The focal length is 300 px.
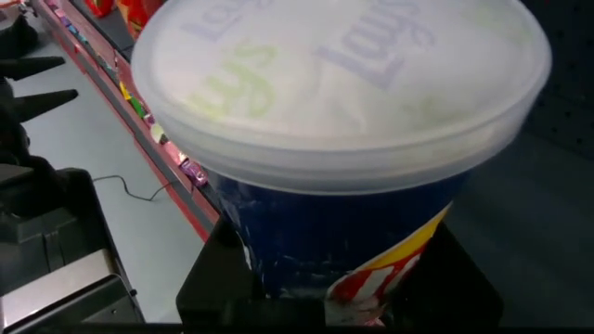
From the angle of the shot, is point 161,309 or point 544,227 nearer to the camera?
point 544,227

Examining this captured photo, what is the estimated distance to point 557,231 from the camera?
26.1 cm

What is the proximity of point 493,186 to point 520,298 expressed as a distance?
0.106 meters

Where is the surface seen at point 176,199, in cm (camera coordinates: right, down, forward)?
(-51.9, 14.3, 133.6)

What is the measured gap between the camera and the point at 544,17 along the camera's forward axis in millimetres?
285

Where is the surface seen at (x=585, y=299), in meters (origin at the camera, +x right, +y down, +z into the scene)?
(0.218, 0.098, 0.226)

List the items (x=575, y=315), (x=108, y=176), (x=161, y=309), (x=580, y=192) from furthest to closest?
1. (x=108, y=176)
2. (x=161, y=309)
3. (x=580, y=192)
4. (x=575, y=315)

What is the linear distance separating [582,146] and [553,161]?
3.6 cm

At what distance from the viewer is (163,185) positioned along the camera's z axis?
4.612ft

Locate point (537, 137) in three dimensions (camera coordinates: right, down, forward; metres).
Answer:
(0.268, -0.033, 0.331)

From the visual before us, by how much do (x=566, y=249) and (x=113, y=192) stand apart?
1.618 metres

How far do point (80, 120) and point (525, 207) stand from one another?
2.091 m

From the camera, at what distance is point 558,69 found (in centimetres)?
29.7

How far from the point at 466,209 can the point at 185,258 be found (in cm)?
115.6

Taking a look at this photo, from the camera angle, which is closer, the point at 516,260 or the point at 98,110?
the point at 516,260

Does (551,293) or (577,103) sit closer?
(551,293)

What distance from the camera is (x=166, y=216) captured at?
1335 mm

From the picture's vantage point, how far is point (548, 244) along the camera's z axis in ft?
0.833

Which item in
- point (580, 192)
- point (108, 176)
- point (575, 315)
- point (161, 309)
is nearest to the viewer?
point (575, 315)

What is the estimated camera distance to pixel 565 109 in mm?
308

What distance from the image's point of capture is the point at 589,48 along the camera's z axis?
271 millimetres

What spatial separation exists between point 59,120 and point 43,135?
0.411 feet

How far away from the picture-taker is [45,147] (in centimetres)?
164.9
